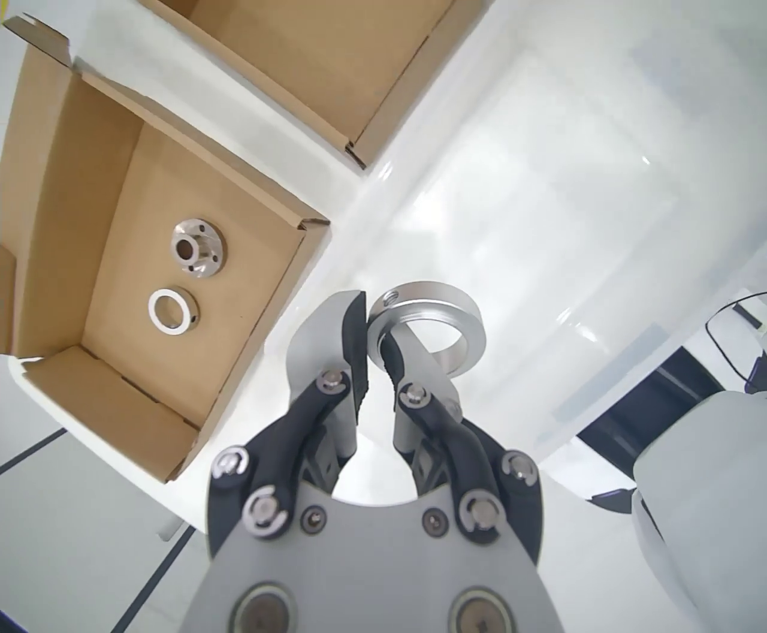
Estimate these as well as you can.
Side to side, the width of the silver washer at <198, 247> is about 5.9 cm.
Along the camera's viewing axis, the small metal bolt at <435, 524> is 5.9 cm out.
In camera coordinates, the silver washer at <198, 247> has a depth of 25.9 cm.
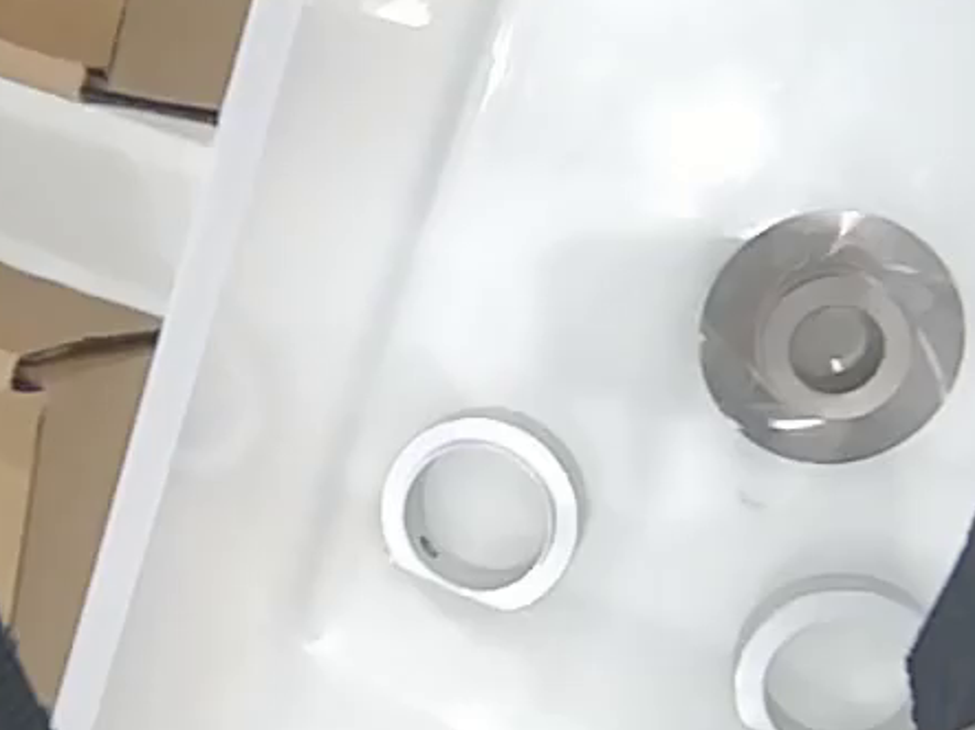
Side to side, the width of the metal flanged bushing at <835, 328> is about 5.5 cm.
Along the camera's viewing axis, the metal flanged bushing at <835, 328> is 21.9 cm out.
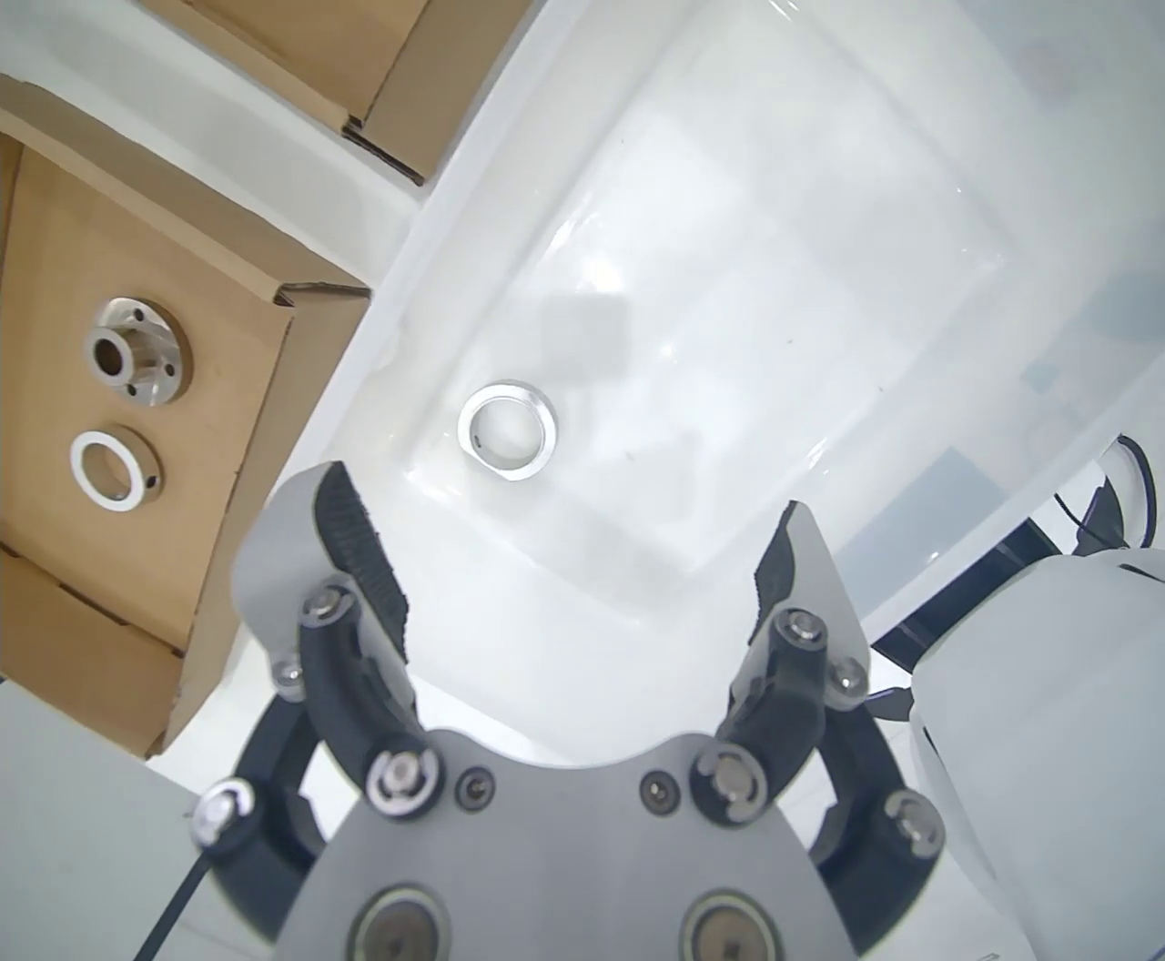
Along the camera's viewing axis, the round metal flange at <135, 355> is 20.2 cm out.
